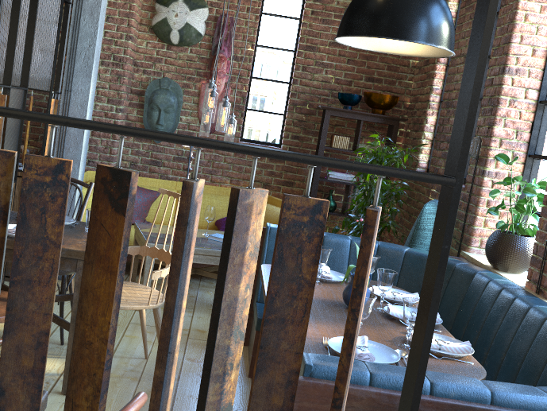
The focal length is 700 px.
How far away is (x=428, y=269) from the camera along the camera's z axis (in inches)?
36.7

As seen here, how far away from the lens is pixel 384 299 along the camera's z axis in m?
3.56

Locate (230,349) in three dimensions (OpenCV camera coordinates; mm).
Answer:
(-56, 188, 918)

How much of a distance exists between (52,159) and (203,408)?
14.7 inches

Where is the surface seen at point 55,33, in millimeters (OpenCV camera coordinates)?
(-1554, -1218, 4869)

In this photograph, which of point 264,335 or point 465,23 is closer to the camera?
point 264,335

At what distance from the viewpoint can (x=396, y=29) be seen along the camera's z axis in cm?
287

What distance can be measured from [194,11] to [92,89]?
5.47ft

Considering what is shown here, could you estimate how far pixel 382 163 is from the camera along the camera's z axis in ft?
18.2

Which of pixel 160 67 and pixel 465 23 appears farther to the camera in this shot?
pixel 160 67

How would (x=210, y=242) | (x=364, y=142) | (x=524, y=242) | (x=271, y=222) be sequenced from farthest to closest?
1. (x=364, y=142)
2. (x=271, y=222)
3. (x=210, y=242)
4. (x=524, y=242)

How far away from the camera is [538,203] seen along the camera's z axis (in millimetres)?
4138

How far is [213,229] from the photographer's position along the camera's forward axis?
6546 millimetres

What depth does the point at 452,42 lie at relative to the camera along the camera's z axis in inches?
118

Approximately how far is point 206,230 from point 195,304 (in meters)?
0.63

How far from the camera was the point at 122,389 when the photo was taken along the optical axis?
355cm

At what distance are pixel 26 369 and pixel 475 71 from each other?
685 mm

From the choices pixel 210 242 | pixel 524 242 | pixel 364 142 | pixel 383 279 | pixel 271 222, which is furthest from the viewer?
pixel 364 142

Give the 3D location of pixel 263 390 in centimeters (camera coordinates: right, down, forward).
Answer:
(-1, 24, 92)

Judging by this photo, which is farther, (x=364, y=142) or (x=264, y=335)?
(x=364, y=142)

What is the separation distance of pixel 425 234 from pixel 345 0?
298 cm

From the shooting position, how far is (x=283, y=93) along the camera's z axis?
6877 millimetres

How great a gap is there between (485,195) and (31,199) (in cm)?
408
